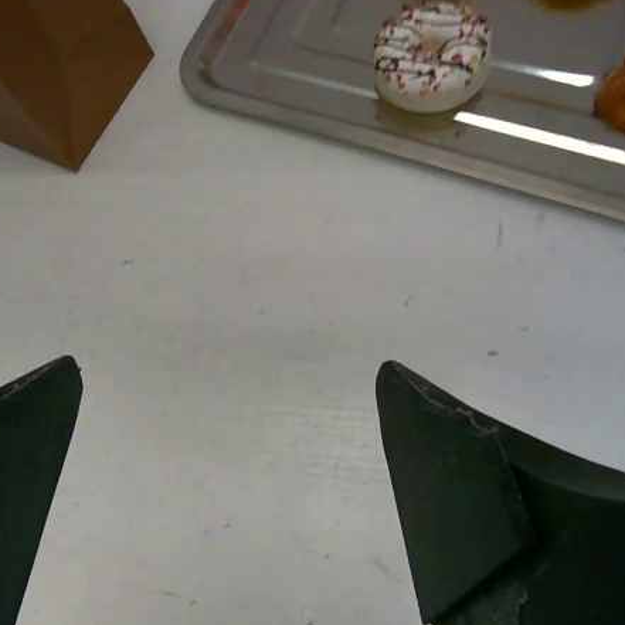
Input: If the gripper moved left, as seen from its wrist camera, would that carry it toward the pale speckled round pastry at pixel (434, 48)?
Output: No
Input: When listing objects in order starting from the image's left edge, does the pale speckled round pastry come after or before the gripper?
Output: After
